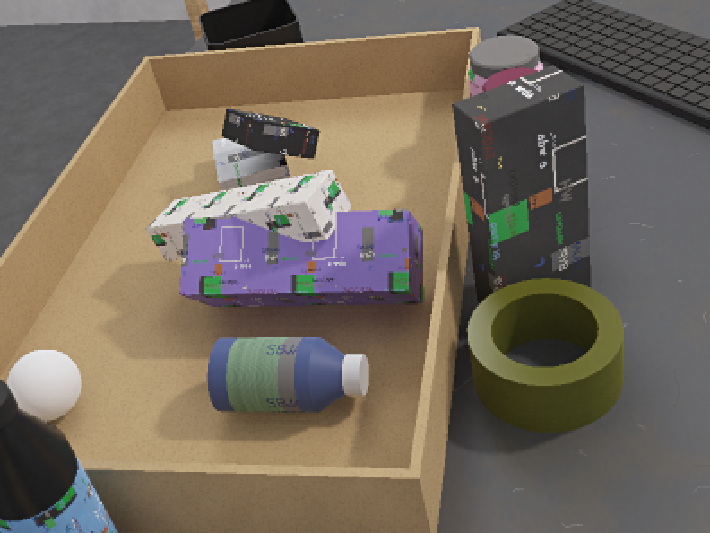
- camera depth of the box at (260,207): 74 centimeters.
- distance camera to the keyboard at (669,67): 98 centimeters.
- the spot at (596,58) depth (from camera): 102 centimeters.
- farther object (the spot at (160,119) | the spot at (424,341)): The spot at (160,119).
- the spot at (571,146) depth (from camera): 67 centimeters.
